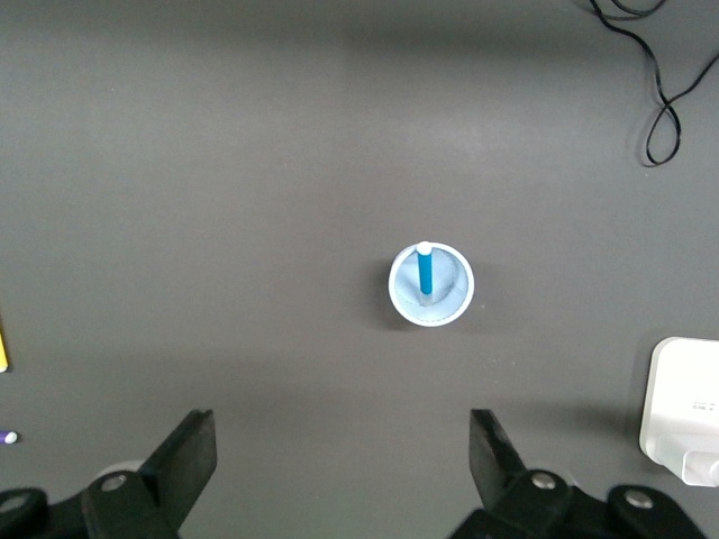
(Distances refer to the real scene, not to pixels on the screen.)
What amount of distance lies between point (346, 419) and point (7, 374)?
18.69 inches

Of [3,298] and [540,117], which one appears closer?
[540,117]

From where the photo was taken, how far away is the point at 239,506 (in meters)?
0.610

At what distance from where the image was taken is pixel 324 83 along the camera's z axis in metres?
0.538

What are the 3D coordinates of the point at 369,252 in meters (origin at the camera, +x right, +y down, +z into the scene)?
(0.008, -0.025, 0.560)

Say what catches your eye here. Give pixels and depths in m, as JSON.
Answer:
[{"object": "marker", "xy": [426, 272], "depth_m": 0.475}]

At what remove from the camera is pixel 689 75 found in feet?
1.707

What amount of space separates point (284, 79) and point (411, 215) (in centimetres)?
23.2

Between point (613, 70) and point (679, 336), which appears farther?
point (679, 336)

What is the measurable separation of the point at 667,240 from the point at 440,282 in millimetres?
291

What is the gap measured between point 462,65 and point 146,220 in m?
0.447

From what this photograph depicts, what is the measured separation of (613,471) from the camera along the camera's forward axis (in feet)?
1.915

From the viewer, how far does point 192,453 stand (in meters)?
0.133

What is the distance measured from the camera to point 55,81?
54.9 centimetres

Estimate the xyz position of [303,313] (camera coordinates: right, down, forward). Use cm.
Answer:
(-7.7, 5.6, 57.3)

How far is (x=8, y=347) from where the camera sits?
1.946 ft

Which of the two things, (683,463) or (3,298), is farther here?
(3,298)

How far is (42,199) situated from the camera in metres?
0.568
